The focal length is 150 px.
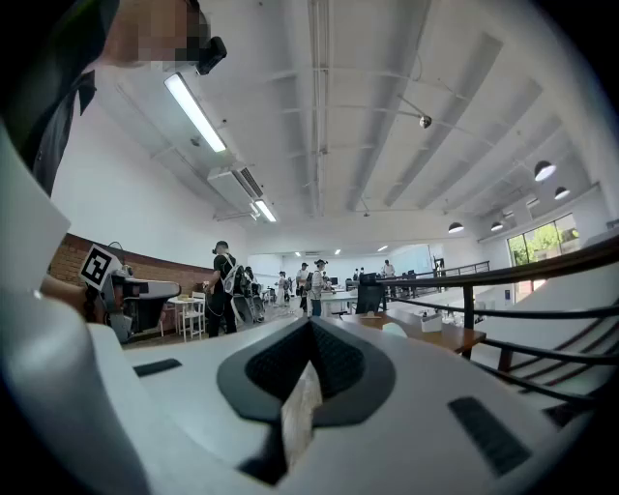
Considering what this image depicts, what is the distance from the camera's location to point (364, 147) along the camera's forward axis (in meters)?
2.599

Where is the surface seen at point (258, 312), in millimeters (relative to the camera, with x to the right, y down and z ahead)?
(-1366, 1871, 3614)

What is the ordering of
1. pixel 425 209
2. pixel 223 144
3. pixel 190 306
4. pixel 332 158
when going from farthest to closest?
pixel 425 209, pixel 332 158, pixel 190 306, pixel 223 144

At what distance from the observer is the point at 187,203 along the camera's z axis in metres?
2.682

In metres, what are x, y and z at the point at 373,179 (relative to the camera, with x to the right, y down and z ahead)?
(1.817, -1.816, 3.706)

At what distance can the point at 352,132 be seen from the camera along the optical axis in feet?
7.603

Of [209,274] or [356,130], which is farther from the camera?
[209,274]

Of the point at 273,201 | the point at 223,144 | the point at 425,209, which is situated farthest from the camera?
the point at 425,209

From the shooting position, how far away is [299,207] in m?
4.675

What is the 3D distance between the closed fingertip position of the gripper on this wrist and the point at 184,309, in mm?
2873

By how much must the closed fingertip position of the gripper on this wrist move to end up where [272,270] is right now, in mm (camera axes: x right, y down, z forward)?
(-1387, 946, 5248)

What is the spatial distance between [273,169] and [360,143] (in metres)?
1.946

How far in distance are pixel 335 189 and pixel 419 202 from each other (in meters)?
3.601

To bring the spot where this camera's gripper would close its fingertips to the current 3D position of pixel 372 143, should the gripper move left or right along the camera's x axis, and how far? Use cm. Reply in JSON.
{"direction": "right", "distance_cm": 133.6}

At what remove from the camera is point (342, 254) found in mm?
5408

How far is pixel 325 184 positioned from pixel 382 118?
2077 mm

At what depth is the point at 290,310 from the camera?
477.9 centimetres

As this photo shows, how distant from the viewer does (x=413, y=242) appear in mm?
4981

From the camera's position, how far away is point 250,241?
5.277 m

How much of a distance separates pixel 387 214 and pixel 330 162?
335.2cm

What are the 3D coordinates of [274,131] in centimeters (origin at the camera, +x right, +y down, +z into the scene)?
(-60.2, -192.8, 211.1)

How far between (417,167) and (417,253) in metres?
3.564

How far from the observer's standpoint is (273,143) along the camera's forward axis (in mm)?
2337

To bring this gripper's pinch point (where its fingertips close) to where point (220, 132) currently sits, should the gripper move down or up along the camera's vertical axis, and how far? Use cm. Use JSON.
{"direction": "up", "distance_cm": 192.1}

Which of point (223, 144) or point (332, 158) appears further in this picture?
point (332, 158)

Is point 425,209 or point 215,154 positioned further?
point 425,209

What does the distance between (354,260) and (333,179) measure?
3.129 meters
